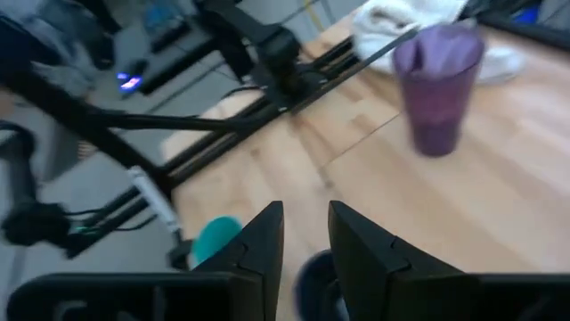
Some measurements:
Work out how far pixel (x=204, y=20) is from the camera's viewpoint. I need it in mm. 973 mm
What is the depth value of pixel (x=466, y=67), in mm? 311 mm
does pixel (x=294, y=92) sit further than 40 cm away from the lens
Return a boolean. true
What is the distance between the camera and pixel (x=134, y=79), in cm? 95.6 cm
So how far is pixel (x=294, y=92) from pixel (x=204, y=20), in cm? 55.7 cm
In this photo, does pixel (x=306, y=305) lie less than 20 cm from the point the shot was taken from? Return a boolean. false
